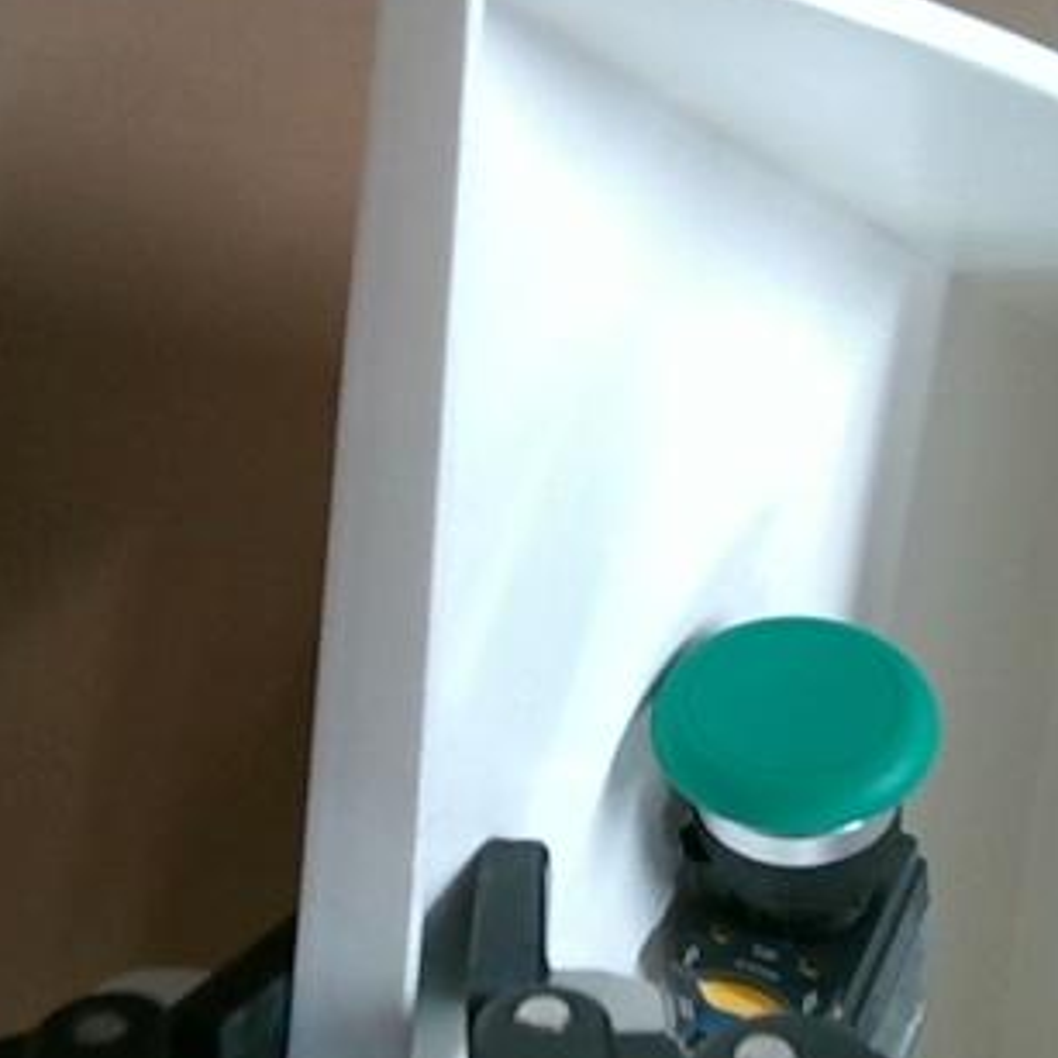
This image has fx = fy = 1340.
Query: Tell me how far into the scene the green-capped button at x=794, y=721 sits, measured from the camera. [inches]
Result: 7.3
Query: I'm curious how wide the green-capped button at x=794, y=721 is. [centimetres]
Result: 3.9
